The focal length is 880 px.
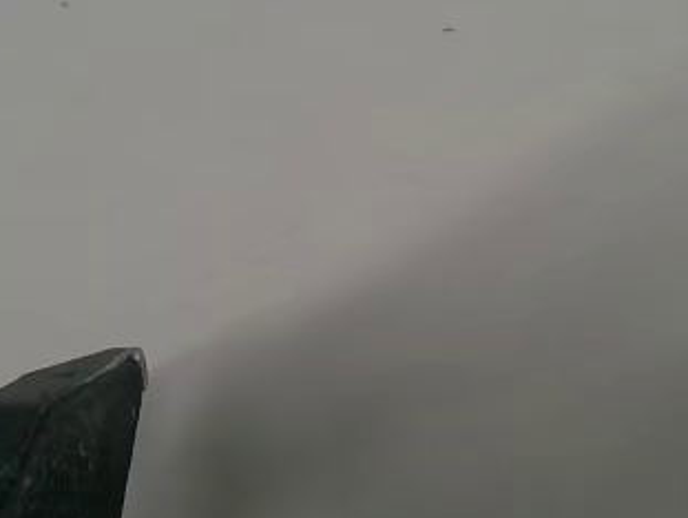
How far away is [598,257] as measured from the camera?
0.115 meters

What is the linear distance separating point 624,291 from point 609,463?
0.023 m

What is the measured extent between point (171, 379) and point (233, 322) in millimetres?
11

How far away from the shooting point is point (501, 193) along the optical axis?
0.119 m

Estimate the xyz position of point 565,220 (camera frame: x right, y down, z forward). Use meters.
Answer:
(0.030, -0.005, 0.118)

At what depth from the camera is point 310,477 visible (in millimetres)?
108

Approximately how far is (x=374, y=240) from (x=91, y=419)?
0.156ft

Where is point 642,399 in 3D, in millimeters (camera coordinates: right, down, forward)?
(37, 17, 106)

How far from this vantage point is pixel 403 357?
112 millimetres

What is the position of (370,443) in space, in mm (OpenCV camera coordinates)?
(3, 23, 109)

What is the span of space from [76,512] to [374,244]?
0.055 metres

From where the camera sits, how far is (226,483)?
0.108 meters

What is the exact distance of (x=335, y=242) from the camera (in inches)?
4.72

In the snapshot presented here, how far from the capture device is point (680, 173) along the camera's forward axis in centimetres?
11.8

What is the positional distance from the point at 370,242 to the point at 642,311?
0.037 meters

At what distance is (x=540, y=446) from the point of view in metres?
0.106

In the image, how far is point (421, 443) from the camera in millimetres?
108
